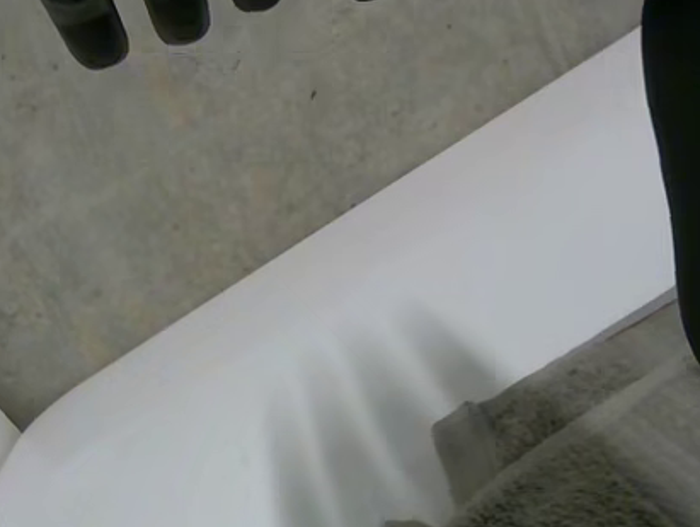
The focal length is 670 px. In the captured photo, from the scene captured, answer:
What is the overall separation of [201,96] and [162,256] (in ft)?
0.45

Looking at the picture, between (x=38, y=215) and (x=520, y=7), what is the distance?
43.8cm

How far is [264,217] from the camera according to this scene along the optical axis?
57.8 centimetres

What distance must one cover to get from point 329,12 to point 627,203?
1.014ft

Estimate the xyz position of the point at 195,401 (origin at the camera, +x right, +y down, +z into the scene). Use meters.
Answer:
(-0.096, 0.086, 0.426)

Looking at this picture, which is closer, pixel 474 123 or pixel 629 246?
pixel 629 246

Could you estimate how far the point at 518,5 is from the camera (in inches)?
22.40

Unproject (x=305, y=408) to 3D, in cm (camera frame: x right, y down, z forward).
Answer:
(-2.2, 7.4, 34.6)

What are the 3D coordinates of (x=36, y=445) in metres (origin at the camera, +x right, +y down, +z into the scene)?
(-0.231, 0.135, 0.508)

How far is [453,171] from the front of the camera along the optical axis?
52.8 centimetres

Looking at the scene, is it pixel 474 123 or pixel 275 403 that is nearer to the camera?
pixel 275 403

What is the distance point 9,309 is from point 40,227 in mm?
74

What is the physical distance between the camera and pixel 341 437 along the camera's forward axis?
307mm

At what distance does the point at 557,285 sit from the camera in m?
0.32

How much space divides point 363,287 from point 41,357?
310 mm

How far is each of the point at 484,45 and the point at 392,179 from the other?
5.59 inches

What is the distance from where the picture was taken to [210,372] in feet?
1.48

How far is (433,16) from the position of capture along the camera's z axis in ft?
1.83

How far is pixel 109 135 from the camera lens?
539 mm

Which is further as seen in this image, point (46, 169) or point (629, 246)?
point (46, 169)

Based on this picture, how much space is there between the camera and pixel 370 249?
18.98 inches
